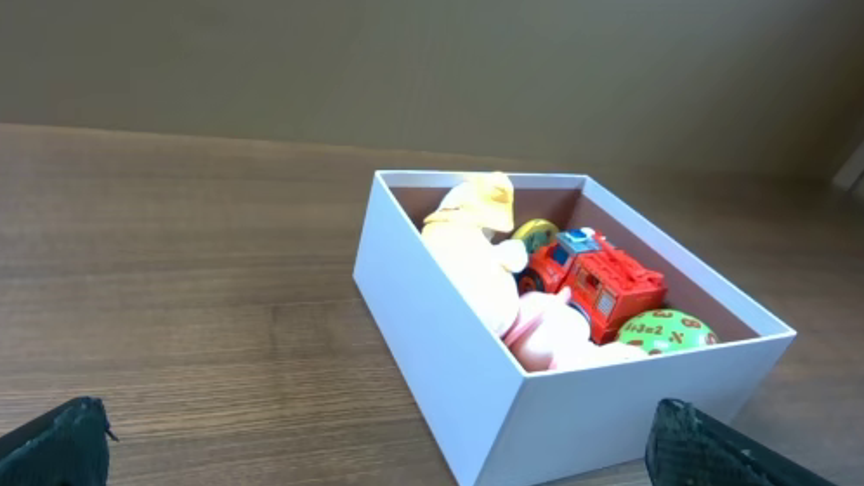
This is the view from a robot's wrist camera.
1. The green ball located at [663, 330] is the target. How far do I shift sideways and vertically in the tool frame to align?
Right: 168 millimetres, down: 130 millimetres.
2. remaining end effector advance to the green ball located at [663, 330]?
202 millimetres.
